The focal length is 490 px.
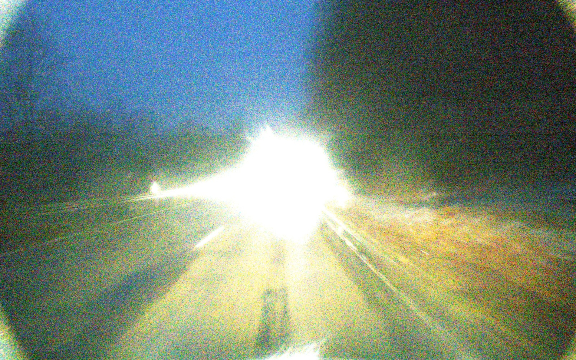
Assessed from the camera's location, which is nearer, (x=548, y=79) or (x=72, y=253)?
(x=72, y=253)

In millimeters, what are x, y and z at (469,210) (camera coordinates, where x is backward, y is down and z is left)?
(-10602, 636, -3958)

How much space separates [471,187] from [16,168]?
2918 cm

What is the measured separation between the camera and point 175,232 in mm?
13530

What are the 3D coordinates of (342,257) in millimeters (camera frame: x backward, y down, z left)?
(-9782, 1480, -1083)

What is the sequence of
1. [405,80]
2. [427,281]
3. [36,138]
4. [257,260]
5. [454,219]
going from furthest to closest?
[36,138] > [405,80] > [454,219] > [257,260] > [427,281]

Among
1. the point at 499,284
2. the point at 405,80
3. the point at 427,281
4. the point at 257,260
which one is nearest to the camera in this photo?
the point at 499,284

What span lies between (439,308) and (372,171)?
31713 mm

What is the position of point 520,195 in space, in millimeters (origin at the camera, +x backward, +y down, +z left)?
(-10725, 317, -5128)

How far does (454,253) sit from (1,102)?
3217 cm

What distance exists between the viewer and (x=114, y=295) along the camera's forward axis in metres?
6.76

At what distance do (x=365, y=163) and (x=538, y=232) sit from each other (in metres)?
35.1

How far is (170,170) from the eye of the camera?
970 inches

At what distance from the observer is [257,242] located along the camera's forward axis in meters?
11.9

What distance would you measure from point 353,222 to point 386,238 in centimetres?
390

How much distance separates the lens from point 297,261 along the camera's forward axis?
914 cm

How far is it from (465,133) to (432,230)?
929 centimetres

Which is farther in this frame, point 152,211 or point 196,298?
point 152,211

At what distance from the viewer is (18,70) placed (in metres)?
39.3

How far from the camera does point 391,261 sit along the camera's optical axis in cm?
932

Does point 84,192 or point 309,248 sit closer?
point 309,248

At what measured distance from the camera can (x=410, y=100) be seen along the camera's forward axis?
1094 inches

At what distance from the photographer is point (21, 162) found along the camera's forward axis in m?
32.4
